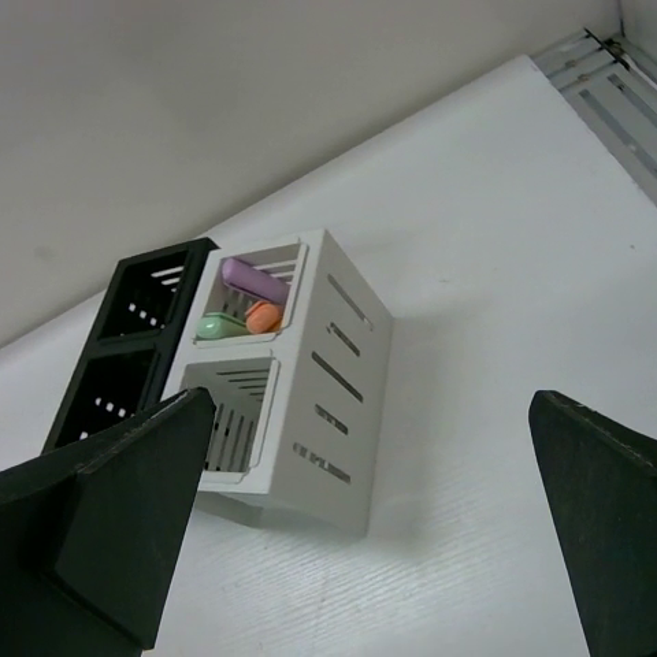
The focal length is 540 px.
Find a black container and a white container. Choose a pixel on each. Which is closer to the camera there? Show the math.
Black container: pixel (121, 372), depth ≈ 43.8 cm
White container: pixel (297, 390), depth ≈ 32.7 cm
Comparison: 32.7 < 43.8
Closer: white container
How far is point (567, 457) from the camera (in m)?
0.12
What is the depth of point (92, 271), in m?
0.69
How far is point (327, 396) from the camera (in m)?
0.36
